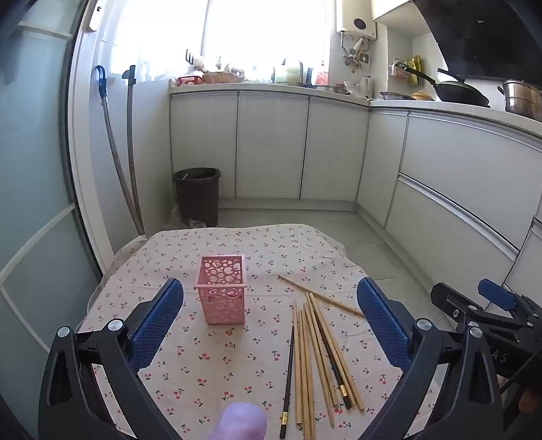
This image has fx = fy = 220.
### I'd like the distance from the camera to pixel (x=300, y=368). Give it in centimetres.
26.2 centimeters.

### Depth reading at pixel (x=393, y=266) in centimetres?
91.0 centimeters.

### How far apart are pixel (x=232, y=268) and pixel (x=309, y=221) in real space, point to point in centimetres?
97.5 centimeters.

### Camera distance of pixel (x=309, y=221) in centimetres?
128.6 centimeters.

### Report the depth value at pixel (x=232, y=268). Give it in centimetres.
36.0 centimeters.

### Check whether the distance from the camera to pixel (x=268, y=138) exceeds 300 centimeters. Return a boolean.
False

